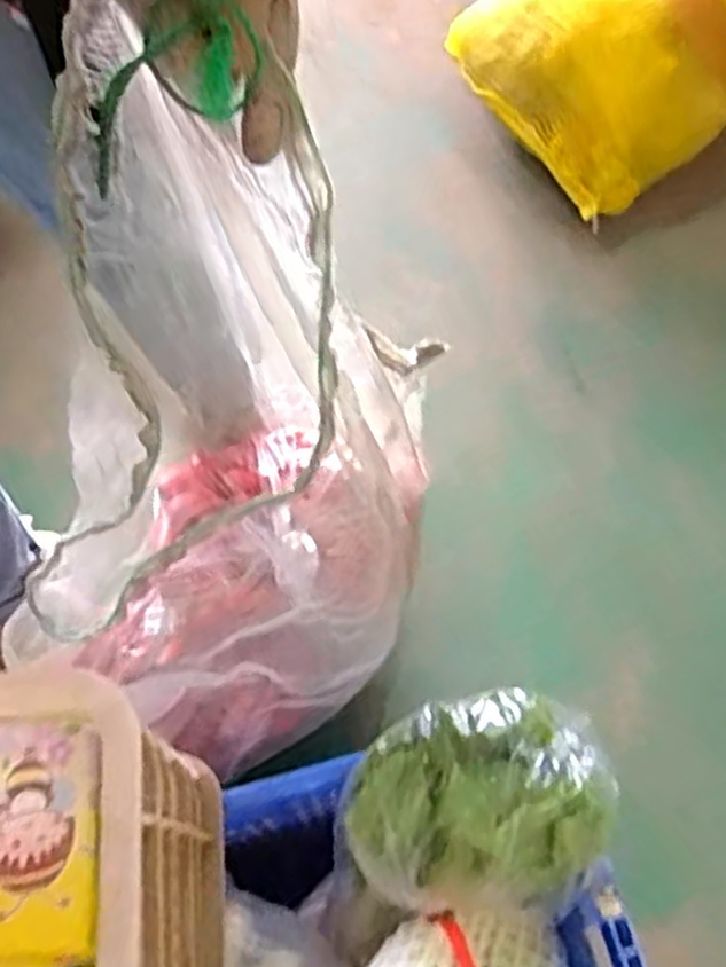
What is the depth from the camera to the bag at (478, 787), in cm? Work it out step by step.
Edge pixels: (341, 802), (618, 802)
Actual size across the view ≈ 19.4 cm
Apparent size = 618 − 341 = 277 px
Focal length ≈ 870 px
Depth = focal length × actual size ÷ apparent size = 870 × 19.4 ÷ 277 = 60.9 cm
